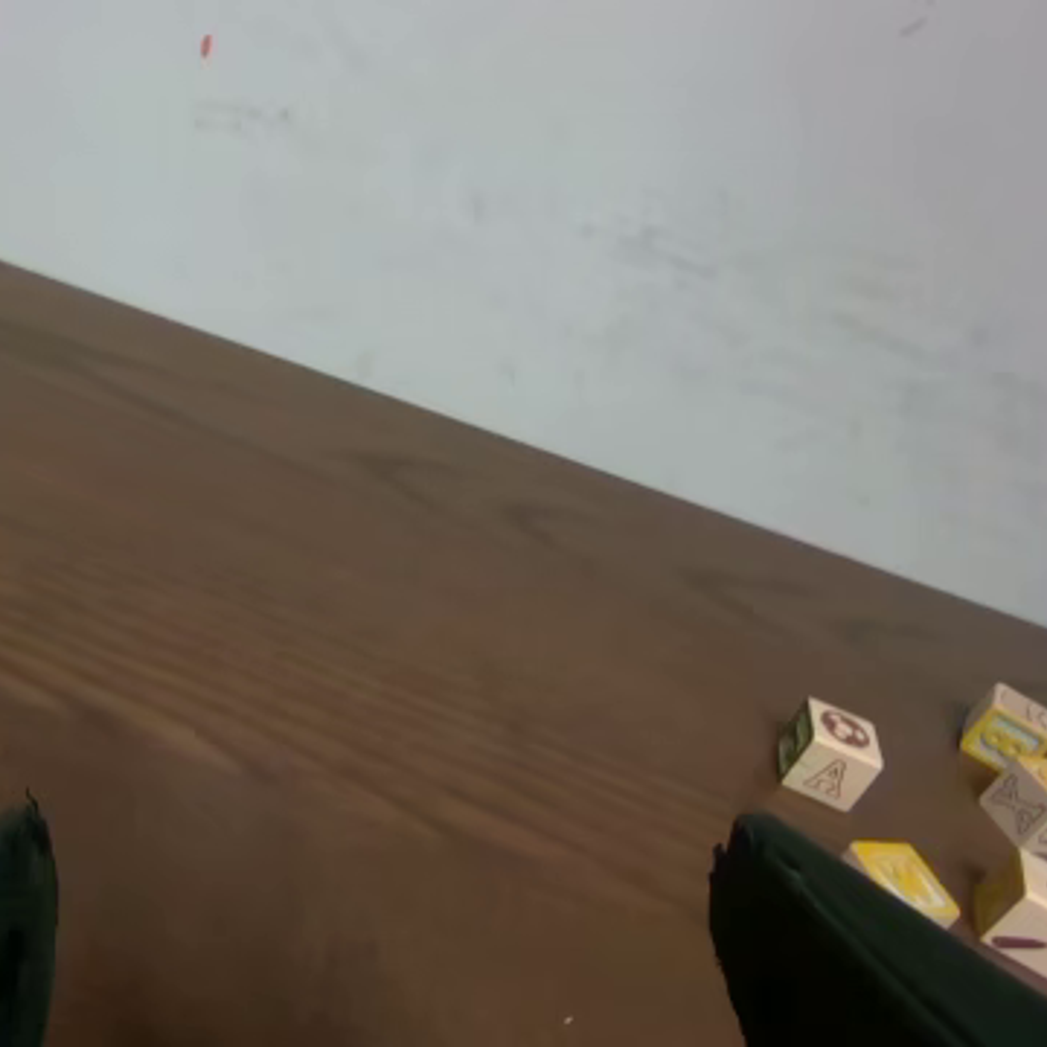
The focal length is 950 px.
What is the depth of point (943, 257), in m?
0.523
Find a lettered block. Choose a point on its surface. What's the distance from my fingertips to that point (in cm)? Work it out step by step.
Where the fingertips would meet: pixel (378, 860), depth ≈ 9.5 cm
Lettered block: pixel (830, 760), depth ≈ 38.7 cm
Forward = object depth - fingertip depth = 38.7 - 9.5 = 29.2 cm
Right of the fingertips ≈ 18.3 cm
Down from the fingertips ≈ 6.3 cm
Distance = sqrt(forward^2 + right^2 + down^2) = sqrt(29.2^2 + 18.3^2 + 6.3^2) = 35.0 cm
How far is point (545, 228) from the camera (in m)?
0.546
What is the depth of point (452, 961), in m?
0.284
